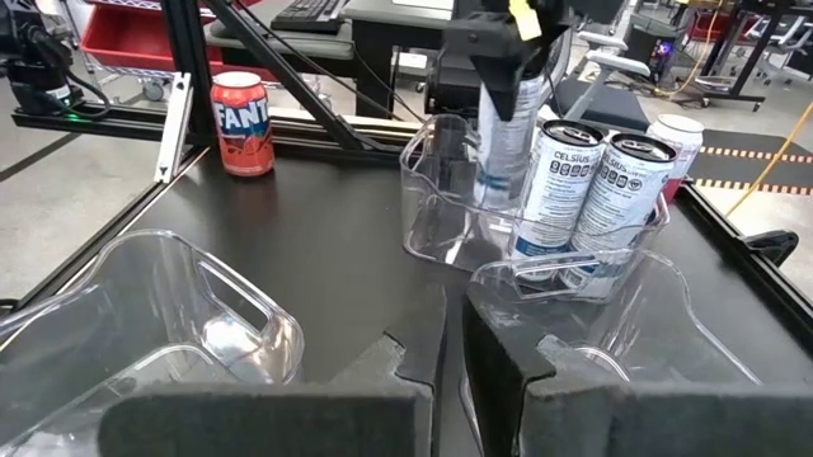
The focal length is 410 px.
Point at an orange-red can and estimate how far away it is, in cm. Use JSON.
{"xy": [243, 121], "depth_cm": 50.2}
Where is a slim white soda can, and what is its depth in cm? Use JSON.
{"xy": [498, 121], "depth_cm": 39.3}
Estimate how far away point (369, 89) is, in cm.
94.7
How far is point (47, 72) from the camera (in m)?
0.583
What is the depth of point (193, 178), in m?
0.541
